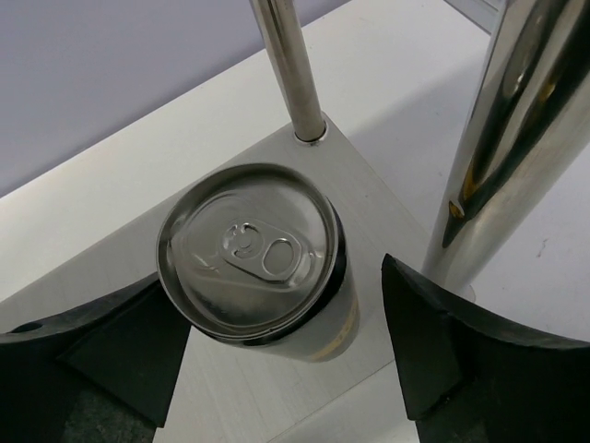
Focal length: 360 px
Question: How big is the gap between the gripper tips and the silver can (cm)?
Answer: 4.4 cm.

